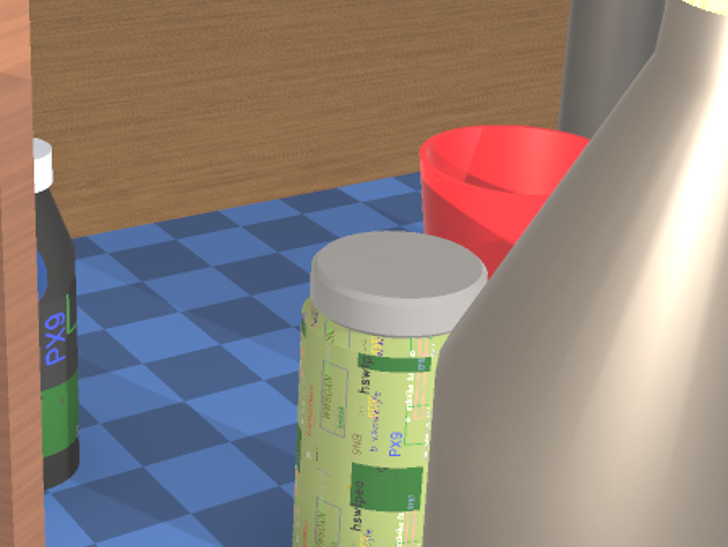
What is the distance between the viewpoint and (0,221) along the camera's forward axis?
0.409 m

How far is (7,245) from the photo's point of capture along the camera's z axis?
41.4 centimetres

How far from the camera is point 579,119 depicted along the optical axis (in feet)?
2.937

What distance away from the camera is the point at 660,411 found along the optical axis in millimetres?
212

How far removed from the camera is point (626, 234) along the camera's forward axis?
219 millimetres

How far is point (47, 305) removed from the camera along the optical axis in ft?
2.006

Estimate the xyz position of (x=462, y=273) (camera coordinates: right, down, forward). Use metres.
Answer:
(0.034, 0.000, 0.556)

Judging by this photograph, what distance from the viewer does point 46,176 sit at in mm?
602

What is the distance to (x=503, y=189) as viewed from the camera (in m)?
0.736

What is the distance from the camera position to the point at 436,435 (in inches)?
9.62
